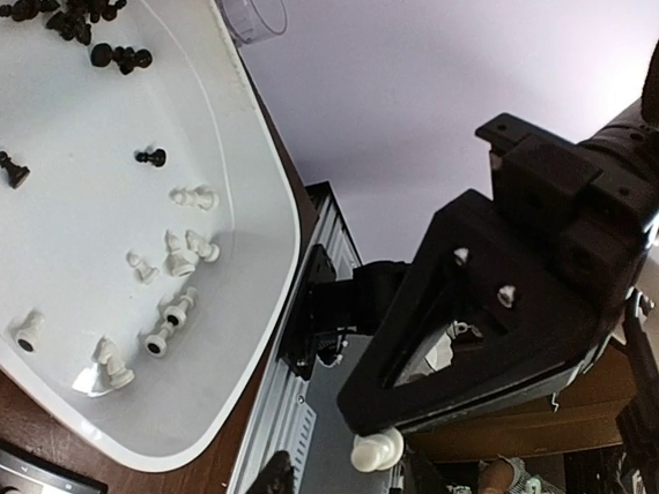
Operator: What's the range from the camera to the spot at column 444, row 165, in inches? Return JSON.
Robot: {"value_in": 23.0}
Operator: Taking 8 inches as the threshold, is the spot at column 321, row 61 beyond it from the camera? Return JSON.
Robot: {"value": true}
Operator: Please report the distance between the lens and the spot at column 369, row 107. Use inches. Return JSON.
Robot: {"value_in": 21.4}
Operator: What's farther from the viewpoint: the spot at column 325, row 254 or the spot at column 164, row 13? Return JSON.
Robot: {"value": "spot at column 325, row 254"}
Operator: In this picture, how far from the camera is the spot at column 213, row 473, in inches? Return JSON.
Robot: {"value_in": 11.6}
